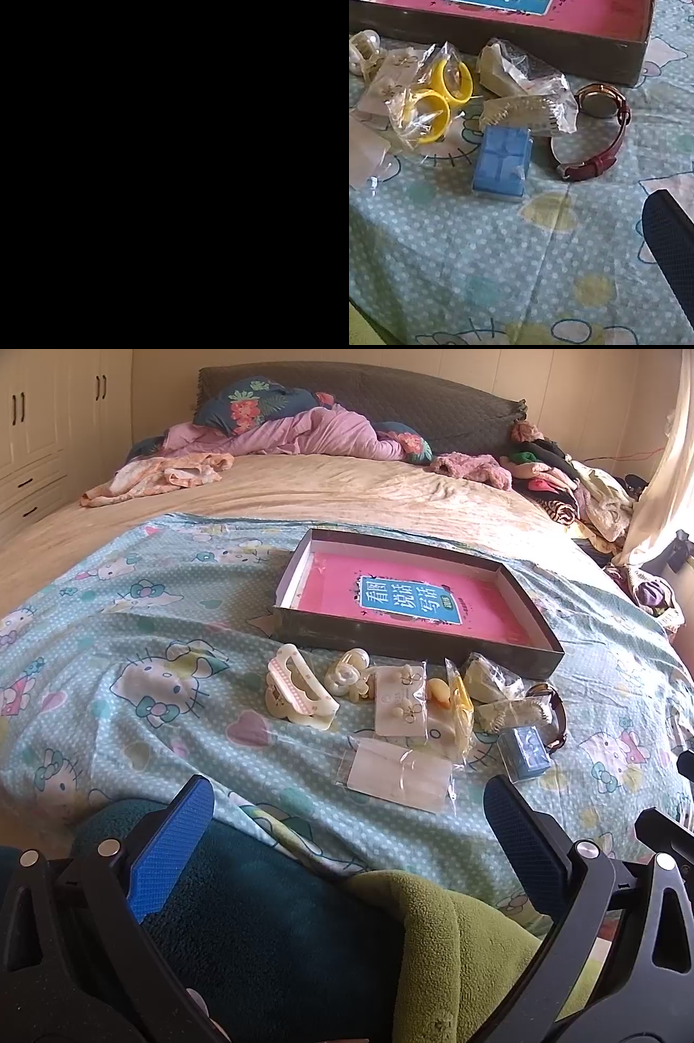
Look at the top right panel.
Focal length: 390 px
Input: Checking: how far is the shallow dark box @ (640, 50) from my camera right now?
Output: roughly 10.4 in
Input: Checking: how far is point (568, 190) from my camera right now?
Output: roughly 9.7 in
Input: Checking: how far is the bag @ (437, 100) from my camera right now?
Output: roughly 10.1 in
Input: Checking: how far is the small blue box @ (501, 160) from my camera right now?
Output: roughly 9.3 in
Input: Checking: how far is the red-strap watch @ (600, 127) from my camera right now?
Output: roughly 11.0 in
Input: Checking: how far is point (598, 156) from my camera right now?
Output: roughly 9.8 in
